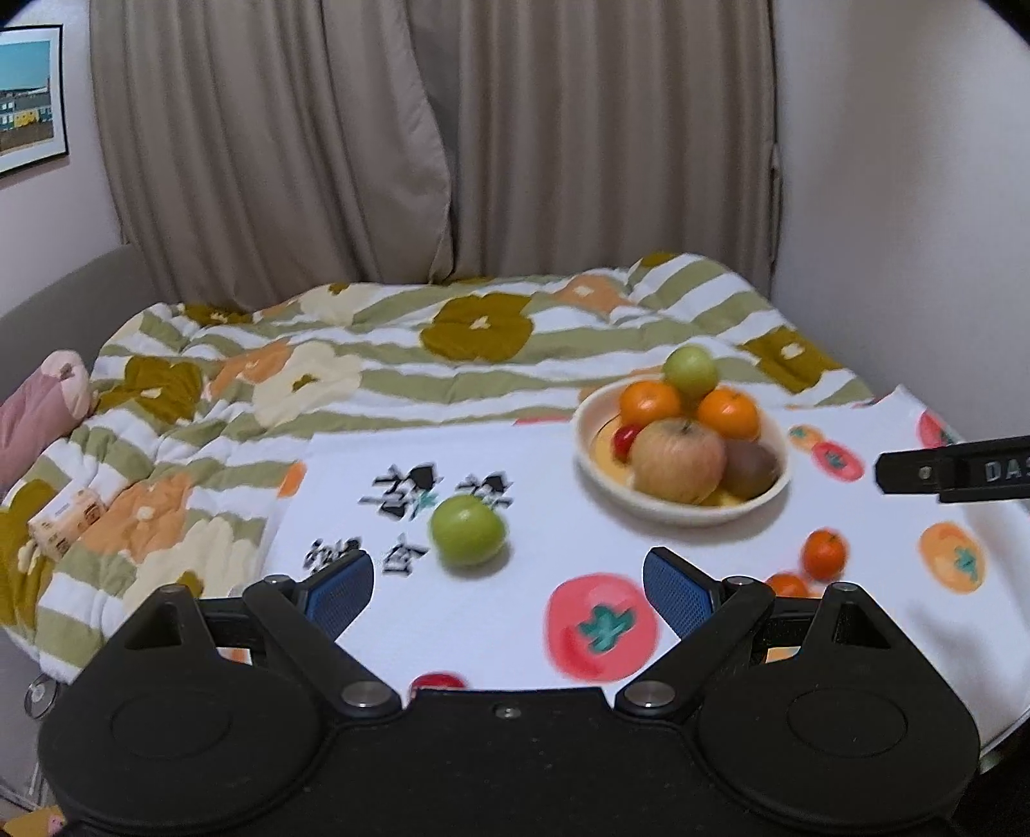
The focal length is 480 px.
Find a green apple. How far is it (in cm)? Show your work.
Pixel: (467, 530)
Edges: (453, 496), (482, 563)
Apparent size = sqrt((482 - 453)**2 + (563 - 496)**2) = 73 px
True size ~ 5.0 cm
Distance = focal length * true size / apparent size = 480 * 5.0 / 73 = 32.9 cm
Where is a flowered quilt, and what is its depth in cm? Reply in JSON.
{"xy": [212, 408], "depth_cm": 89.6}
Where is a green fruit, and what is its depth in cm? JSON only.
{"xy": [692, 370], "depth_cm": 42.2}
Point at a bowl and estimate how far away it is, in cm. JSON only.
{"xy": [599, 408], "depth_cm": 44.9}
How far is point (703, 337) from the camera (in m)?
0.908
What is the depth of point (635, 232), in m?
1.351
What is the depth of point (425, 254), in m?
1.231
